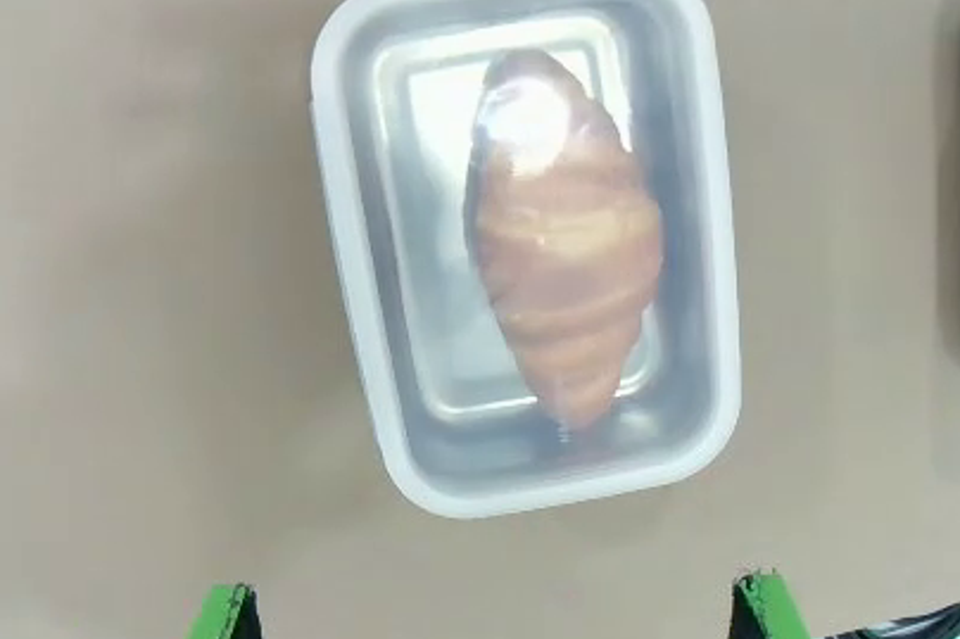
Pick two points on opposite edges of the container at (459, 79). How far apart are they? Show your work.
True span ≈ 13.7 cm
Opposite edges: (339, 261), (729, 203)
Span in pixels = √((729 − 339)² + (261 − 203)²) = 394 px
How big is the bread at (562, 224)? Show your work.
True span ≈ 12.8 cm
Opposite edges: (499, 59), (620, 374)
Span in pixels = √((620 − 499)² + (374 − 59)²) = 337 px
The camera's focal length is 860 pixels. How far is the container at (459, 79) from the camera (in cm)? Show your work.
Depth = focal length × true span / span in pixels = 860 × 13.7 / 394 = 29.9 cm
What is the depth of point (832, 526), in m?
0.403
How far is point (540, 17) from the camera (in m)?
0.308
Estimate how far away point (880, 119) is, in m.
0.336
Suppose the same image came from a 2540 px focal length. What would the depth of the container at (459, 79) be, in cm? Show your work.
Depth = focal length × true span / span in pixels = 2540 × 13.7 / 394 = 88.3 cm
